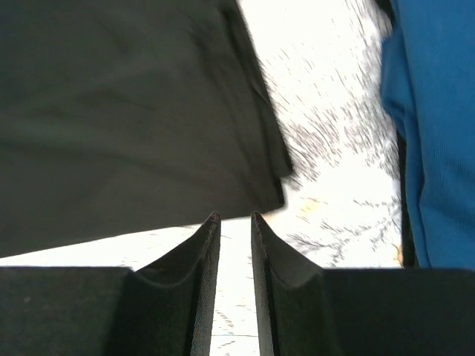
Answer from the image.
(1) you're the gripper. is the black cloth at pixel [139, 126] less than 5.9 centimetres from your fingertips?
Solution: No
